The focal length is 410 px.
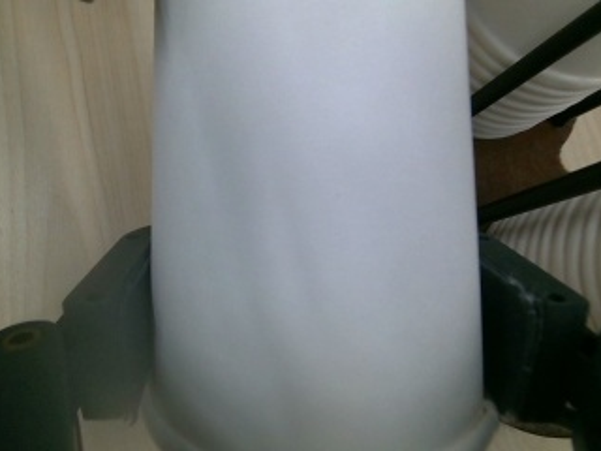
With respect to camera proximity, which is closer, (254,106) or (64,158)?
(254,106)

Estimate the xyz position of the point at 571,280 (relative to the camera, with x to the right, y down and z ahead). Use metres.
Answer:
(0.077, 0.016, 0.122)

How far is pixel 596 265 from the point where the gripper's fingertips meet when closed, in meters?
0.08

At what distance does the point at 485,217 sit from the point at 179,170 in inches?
4.47

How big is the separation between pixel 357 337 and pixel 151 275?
0.04 m

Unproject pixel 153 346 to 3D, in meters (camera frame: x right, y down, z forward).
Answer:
(-0.028, 0.023, 0.076)

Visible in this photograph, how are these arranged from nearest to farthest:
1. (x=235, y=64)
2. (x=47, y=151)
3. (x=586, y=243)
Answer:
(x=235, y=64) < (x=586, y=243) < (x=47, y=151)

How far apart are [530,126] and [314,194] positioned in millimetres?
147

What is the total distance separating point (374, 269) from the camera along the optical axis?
0.205 ft

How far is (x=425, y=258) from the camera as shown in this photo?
6.6 cm

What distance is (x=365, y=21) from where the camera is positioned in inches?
2.35

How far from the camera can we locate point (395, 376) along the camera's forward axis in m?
0.06

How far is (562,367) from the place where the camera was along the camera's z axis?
7.1 cm

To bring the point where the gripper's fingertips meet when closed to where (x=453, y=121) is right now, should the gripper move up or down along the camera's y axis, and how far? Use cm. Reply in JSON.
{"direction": "up", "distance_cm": 2.3}

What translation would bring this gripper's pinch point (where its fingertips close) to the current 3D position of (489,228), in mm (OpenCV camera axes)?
(75, -5, 55)

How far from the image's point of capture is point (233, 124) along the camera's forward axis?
0.06 meters

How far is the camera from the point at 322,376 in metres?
0.06

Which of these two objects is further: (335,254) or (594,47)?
(594,47)

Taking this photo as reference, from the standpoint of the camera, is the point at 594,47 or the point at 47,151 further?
the point at 47,151

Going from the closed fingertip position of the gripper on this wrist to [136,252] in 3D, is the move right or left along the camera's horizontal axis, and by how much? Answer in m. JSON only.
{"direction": "left", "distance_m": 0.032}

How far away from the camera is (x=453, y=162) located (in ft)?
0.23

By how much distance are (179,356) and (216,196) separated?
2.9 cm

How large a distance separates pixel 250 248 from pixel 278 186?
0.034 feet

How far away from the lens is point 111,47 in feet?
0.53

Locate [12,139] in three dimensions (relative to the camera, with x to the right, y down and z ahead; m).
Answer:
(-0.108, -0.032, 0.144)

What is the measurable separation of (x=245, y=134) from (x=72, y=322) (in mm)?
42

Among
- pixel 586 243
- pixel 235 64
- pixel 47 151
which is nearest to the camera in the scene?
pixel 235 64
